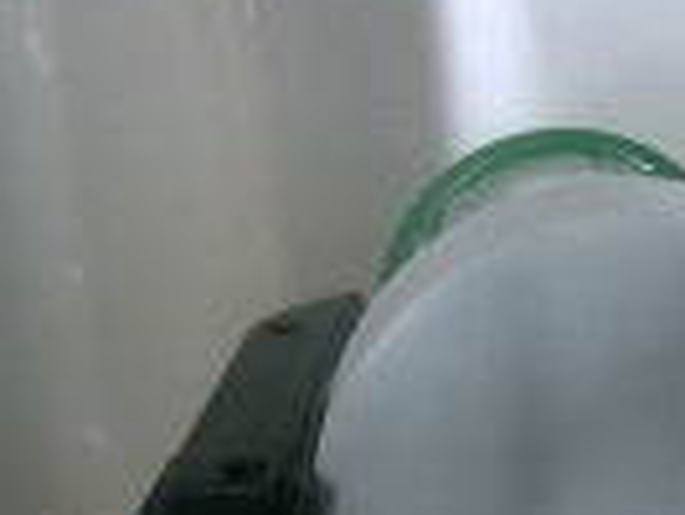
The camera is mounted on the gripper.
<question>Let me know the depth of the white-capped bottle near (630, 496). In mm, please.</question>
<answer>78 millimetres</answer>
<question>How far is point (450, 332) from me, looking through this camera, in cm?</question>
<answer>7.8 centimetres</answer>
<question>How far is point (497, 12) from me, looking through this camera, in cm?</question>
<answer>17.9 centimetres</answer>
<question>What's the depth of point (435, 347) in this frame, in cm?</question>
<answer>7.9 centimetres</answer>
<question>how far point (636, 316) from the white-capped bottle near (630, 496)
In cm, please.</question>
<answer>1.3 centimetres</answer>
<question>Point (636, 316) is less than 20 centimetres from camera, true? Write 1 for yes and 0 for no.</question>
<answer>1</answer>
